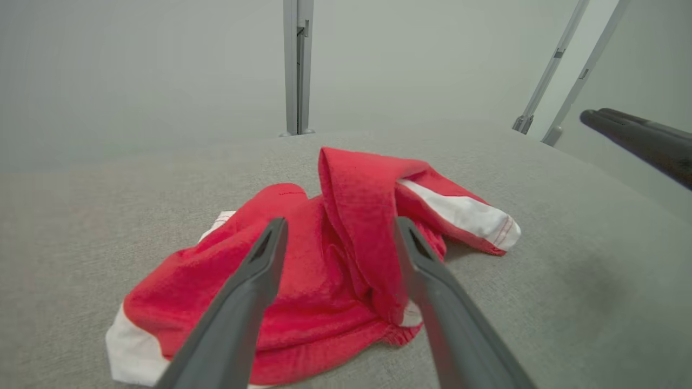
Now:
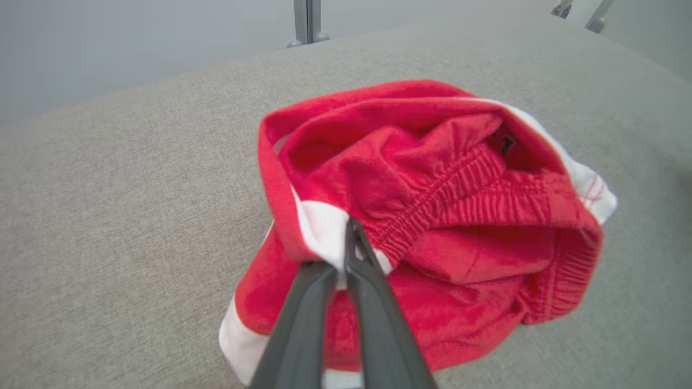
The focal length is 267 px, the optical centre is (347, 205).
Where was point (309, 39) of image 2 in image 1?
[298, 132]
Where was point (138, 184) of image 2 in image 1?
[101, 225]
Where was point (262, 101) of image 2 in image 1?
[221, 174]
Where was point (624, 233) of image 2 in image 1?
[497, 298]
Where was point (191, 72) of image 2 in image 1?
[177, 150]
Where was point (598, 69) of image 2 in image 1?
[515, 166]
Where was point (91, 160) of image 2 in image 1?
[74, 204]
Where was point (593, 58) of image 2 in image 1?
[515, 157]
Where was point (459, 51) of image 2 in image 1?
[395, 148]
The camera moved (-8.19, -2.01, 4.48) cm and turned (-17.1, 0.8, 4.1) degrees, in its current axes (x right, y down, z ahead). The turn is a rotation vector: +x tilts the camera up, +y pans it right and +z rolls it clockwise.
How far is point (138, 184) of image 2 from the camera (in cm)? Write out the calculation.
In image 1: (101, 225)
Lens distortion: too large to triangulate
Depth ≈ 18.5 cm
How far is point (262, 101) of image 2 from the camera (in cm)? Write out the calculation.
In image 1: (221, 174)
Lens distortion: small
Without the rotation = (221, 174) rotated by (17.1, -0.8, -4.1) degrees = (201, 98)
Disparity in x = 201 − 262 = -61 px
Pixels from centre = 201 − 347 = -146 px
Depth = (focal length × move right − pixels from centre × move ahead) / disparity = (267 × (-8.19) − (-146) × 4.48) / (-61) = (-2186.73 − (-654.08)) / (-61) = -1532.65 / (-61) = 25.1 cm
